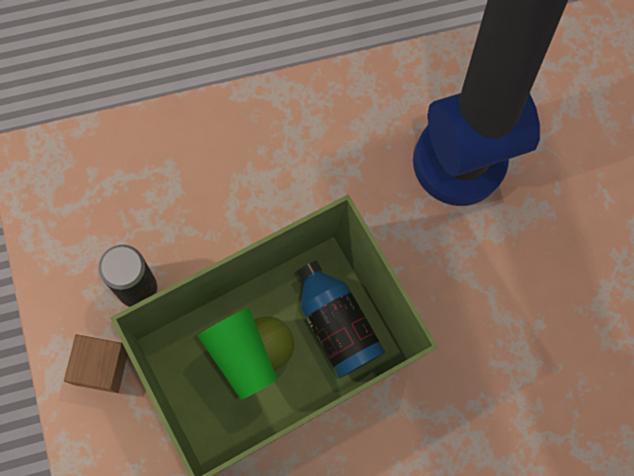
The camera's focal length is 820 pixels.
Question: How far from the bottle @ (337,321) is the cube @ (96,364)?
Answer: I get 29.5cm.

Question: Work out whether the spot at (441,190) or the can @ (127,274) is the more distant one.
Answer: It's the spot at (441,190).

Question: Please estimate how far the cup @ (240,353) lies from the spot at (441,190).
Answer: The distance is about 35.9cm.

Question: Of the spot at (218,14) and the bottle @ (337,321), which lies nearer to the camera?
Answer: I'd say the bottle @ (337,321).

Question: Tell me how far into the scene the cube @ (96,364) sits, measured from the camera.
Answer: I'd estimate 98.6cm.

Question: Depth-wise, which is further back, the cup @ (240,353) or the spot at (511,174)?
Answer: The spot at (511,174) is further away.

